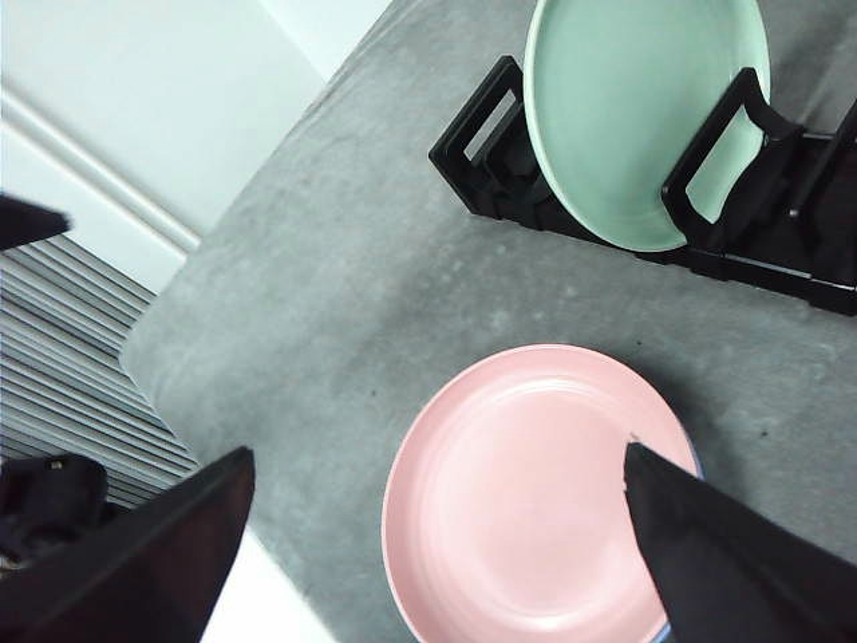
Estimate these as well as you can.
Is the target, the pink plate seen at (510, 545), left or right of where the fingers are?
right
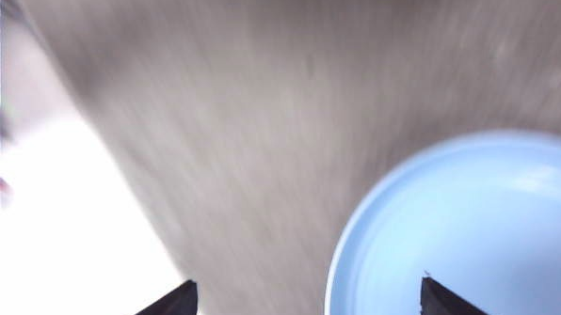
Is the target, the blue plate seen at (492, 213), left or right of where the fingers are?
right
